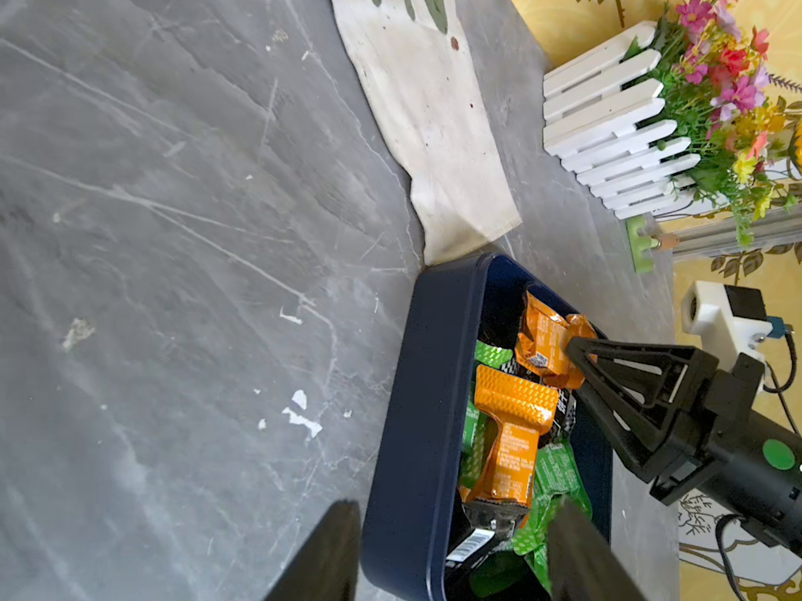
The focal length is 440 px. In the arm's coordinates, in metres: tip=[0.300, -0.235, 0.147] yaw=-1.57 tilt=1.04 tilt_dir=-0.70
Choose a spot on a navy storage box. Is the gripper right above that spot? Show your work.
Navy storage box: pixel (467, 294)
Where the gripper would land: (204, 462)
Offset right in the picture ≈ 0.114 m
Offset up in the picture ≈ 0.080 m
Picture right, in the arm's axes = (cos(yaw), sin(yaw)) = (cos(-1.57), sin(-1.57)) = (0.001, -1.000)
Picture up, in the arm's axes = (-sin(yaw), cos(yaw)) = (1.000, 0.001)
Move = offset right × picture right + offset up × picture up = 0.114 × (0.001, -1.000) + 0.080 × (1.000, 0.001) = (0.080, -0.114) m
Target = tip + move = (0.300, -0.235) + (0.080, -0.114) = (0.380, -0.349) m
Length of the move = √(0.080² + (-0.114)²) = 0.139 m
Lined up (within 0.02 m)? 0.139 ≥ 0.02, so no
